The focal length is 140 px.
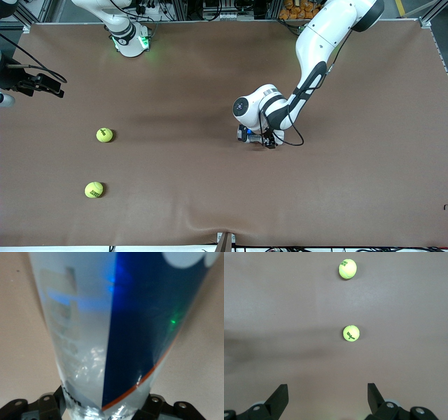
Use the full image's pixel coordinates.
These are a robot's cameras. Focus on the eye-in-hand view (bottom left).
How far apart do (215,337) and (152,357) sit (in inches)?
2.54

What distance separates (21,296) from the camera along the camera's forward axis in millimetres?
116

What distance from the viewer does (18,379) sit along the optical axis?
0.199m

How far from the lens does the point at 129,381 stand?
0.350 feet

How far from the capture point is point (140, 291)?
9.3 cm

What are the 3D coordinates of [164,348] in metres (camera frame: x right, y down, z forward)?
(0.053, 0.011, 0.142)

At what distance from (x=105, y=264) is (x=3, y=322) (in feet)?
0.390

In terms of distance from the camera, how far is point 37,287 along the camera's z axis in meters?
0.109

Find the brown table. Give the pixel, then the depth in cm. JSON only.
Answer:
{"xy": [21, 339], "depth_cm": 14.8}

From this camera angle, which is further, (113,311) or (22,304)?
(22,304)

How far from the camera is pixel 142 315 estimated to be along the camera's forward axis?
10.0cm

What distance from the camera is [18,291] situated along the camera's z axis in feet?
0.368

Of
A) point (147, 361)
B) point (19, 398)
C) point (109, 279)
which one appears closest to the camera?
point (109, 279)

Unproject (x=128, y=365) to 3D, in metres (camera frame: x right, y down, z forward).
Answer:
(0.013, 0.023, 0.110)

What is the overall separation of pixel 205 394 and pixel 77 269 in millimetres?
233

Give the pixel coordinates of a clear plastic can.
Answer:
(116, 332)

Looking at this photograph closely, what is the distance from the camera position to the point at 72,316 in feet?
0.332

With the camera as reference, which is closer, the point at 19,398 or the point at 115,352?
the point at 115,352

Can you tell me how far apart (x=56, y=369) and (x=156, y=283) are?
0.157 m
